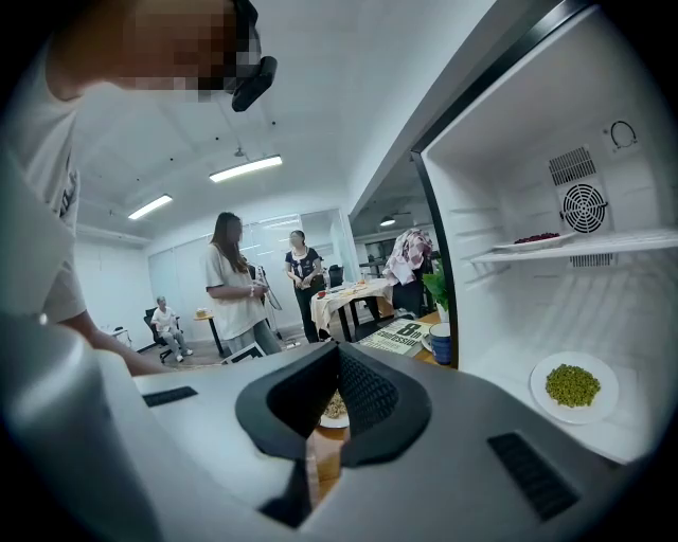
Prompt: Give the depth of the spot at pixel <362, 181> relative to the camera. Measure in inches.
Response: 94.5 in.

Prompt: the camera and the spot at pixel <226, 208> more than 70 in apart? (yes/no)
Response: Yes.

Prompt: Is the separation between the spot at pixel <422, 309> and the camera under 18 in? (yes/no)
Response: No.

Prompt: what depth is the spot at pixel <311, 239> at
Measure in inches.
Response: 147.3 in.

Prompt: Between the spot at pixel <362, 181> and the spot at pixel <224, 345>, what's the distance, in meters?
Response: 3.975 m.

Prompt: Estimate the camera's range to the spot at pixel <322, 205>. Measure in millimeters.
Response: 3408 mm.

